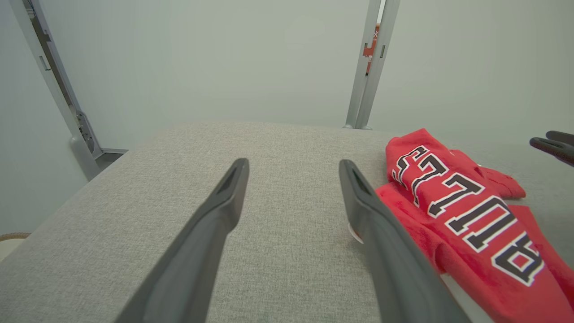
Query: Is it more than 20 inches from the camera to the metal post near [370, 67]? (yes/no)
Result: yes
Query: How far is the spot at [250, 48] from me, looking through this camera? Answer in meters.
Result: roughly 0.654 meters
